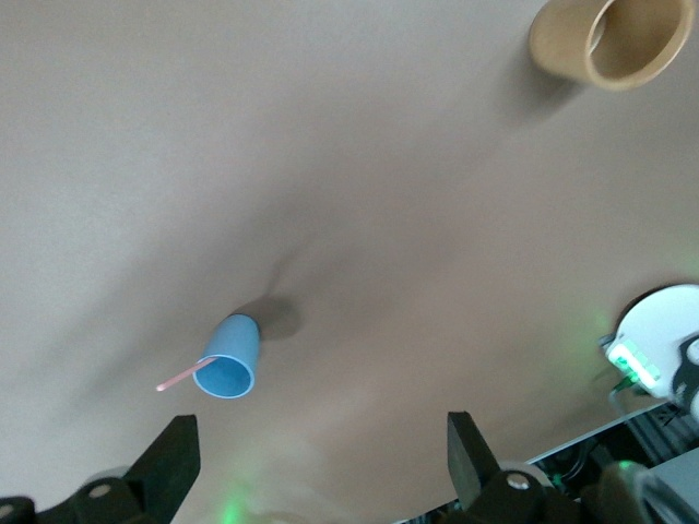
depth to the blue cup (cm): 59.6
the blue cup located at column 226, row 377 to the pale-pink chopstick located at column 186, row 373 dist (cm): 10.2
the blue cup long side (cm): 11.6
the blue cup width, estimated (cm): 6.9
